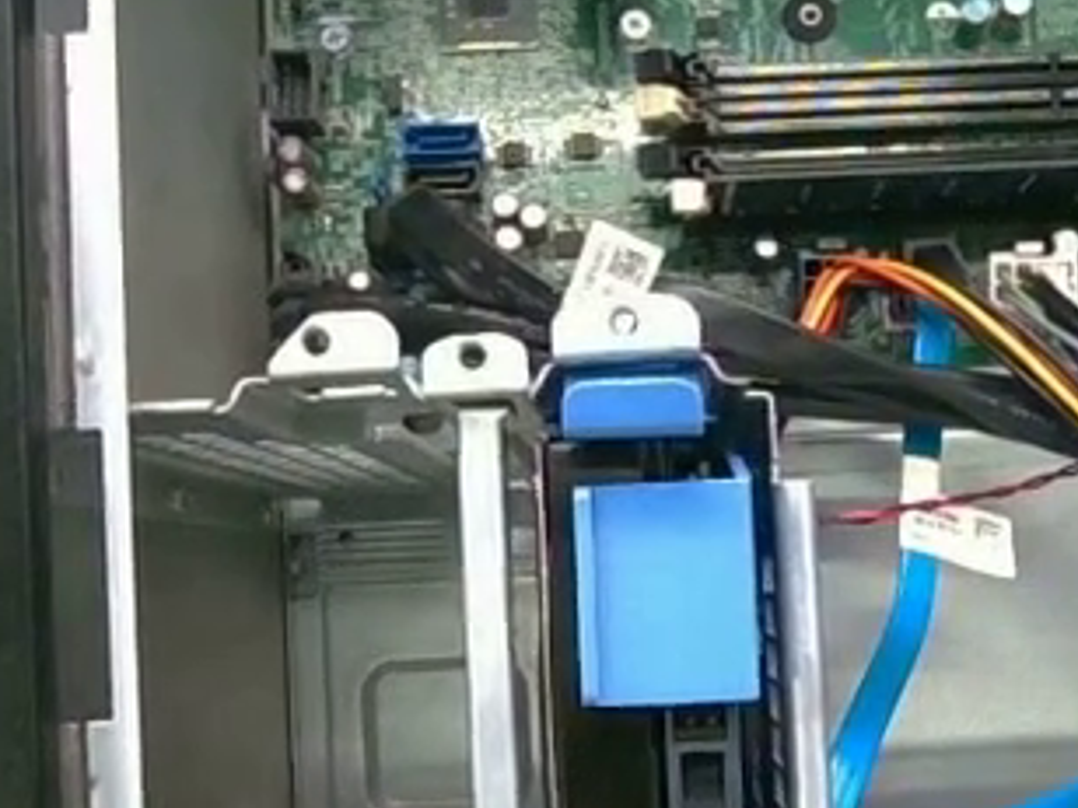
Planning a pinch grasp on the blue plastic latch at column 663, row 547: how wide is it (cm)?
2.1
